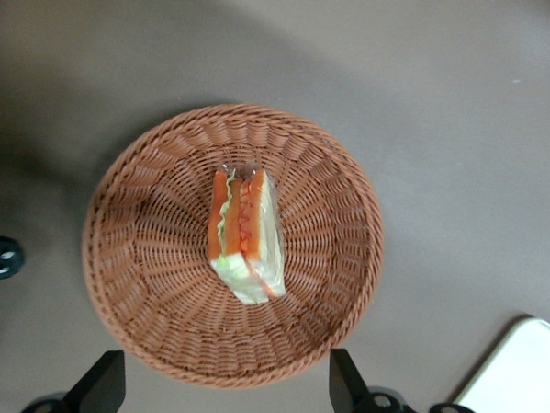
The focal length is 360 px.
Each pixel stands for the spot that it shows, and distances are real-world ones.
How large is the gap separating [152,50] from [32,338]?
32.8 centimetres

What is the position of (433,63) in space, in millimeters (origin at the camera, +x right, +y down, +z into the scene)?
(173, -155, 388)

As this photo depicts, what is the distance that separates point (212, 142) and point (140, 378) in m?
0.288

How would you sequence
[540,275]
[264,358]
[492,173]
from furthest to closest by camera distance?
[540,275] → [492,173] → [264,358]

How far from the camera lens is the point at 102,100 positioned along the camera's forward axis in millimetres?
344

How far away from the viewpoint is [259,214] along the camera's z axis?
0.280 m

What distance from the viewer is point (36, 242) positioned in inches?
14.20

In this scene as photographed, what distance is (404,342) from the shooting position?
0.458 metres

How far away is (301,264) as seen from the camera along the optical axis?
393mm

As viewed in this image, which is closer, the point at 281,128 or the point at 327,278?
the point at 281,128

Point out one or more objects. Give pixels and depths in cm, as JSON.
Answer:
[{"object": "basket", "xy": [146, 262], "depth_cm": 36.9}]

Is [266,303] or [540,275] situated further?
[540,275]

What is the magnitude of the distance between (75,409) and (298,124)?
0.889 feet

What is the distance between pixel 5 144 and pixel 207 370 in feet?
0.976

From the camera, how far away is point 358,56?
1.226 feet

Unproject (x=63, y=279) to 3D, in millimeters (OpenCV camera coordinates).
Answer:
(-222, 76, 373)

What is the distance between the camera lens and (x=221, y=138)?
13.30 inches

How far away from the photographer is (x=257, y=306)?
0.398m
